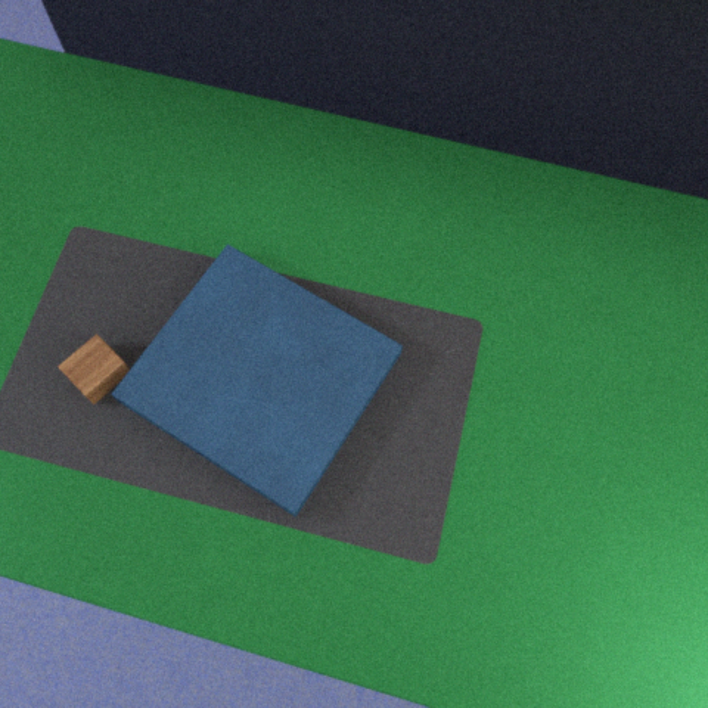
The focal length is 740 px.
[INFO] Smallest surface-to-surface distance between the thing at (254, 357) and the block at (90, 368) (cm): 0.7
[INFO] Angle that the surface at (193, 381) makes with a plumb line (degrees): 90
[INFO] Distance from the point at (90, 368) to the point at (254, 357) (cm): 15.7
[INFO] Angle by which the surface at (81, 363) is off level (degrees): 0
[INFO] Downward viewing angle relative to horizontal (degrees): 69
